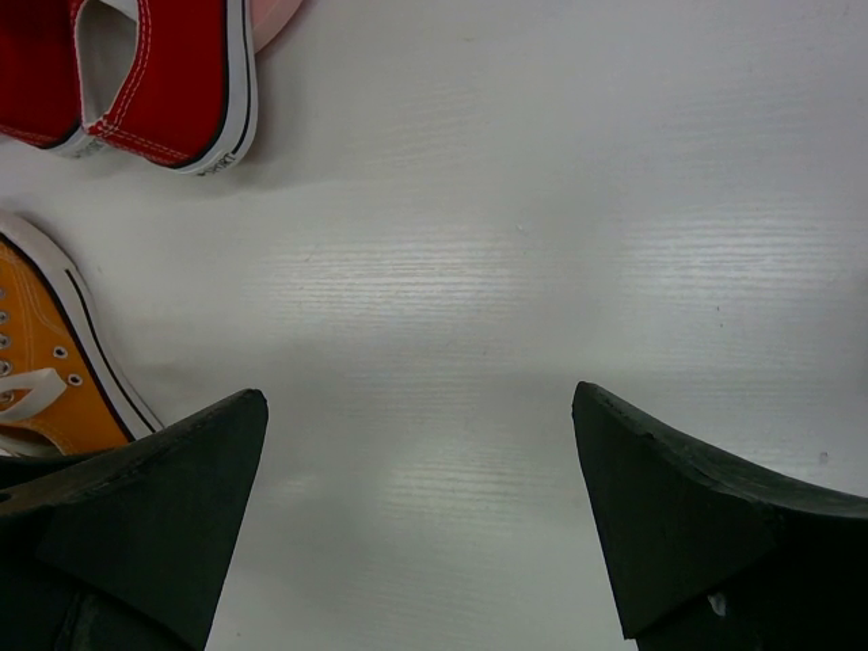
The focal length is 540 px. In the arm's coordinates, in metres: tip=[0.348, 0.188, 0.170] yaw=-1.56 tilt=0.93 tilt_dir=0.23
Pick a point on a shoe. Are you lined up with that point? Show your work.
Shoe: at (167, 73)
Where the gripper would land, going straight down: (503, 371)
Error right in the image: about -0.133 m
Error up in the image: about 0.137 m
Image right, in the arm's axes = (cos(yaw), sin(yaw)) = (cos(-1.56), sin(-1.56)) = (0.011, -1.000)
Image up, in the arm's axes = (-sin(yaw), cos(yaw)) = (1.000, 0.011)
Move = error right * image right + error up * image up = -0.133 * (0.011, -1.000) + 0.137 * (1.000, 0.011) = (0.136, 0.135) m
Target = tip + move = (0.348, 0.188) + (0.136, 0.135) = (0.484, 0.323) m
Length of the move = sqrt(0.136^2 + 0.135^2) = 0.192 m
Lined up (within 0.02 m)? 0.192 >= 0.02, so no
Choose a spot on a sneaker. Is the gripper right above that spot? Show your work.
Sneaker: at (37, 61)
Where the gripper would land, going straight down: (503, 371)
Error right in the image: about -0.218 m
Error up in the image: about 0.160 m
Image right, in the arm's axes = (cos(yaw), sin(yaw)) = (cos(-1.56), sin(-1.56)) = (0.011, -1.000)
Image up, in the arm's axes = (-sin(yaw), cos(yaw)) = (1.000, 0.011)
Move = error right * image right + error up * image up = -0.218 * (0.011, -1.000) + 0.160 * (1.000, 0.011) = (0.158, 0.220) m
Target = tip + move = (0.348, 0.188) + (0.158, 0.220) = (0.506, 0.408) m
Length of the move = sqrt(0.158^2 + 0.220^2) = 0.271 m
Lined up (within 0.02 m)? 0.271 >= 0.02, so no
